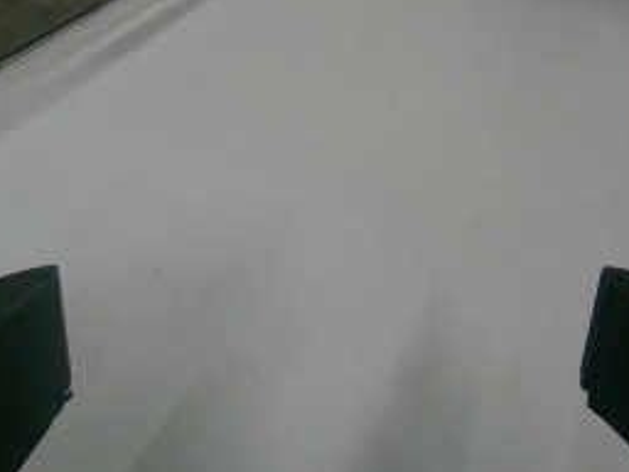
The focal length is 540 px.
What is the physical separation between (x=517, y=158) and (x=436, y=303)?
8.1 centimetres

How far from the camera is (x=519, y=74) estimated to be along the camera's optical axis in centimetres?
24.7

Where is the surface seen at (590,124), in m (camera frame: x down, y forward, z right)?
(-0.046, 0.230, 0.114)

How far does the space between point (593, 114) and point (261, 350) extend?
18.3 centimetres

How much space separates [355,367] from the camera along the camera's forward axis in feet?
0.452

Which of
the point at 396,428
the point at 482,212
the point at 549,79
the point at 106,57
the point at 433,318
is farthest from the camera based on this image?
the point at 549,79

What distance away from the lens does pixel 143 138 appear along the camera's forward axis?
0.588 ft

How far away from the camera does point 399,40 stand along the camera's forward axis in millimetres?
250

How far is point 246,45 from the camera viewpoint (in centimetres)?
22.6

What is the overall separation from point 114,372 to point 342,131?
0.119 meters

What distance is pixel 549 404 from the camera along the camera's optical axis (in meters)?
0.141

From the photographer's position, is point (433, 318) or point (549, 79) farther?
point (549, 79)

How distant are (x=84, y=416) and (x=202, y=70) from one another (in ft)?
0.467

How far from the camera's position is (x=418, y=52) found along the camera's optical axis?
0.804 feet

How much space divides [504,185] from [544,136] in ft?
0.131

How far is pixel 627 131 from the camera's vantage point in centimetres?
23.1

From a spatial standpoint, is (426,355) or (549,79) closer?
(426,355)

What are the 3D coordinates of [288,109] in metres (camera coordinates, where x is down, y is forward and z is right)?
(-0.048, 0.203, -0.010)

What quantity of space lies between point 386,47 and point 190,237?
0.140 m

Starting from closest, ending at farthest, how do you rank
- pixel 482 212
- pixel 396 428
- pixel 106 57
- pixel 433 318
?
pixel 396 428 < pixel 433 318 < pixel 482 212 < pixel 106 57

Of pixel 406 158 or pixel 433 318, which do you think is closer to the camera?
pixel 433 318

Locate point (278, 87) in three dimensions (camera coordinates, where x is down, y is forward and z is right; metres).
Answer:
(-0.058, 0.211, -0.014)

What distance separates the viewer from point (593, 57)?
0.268m
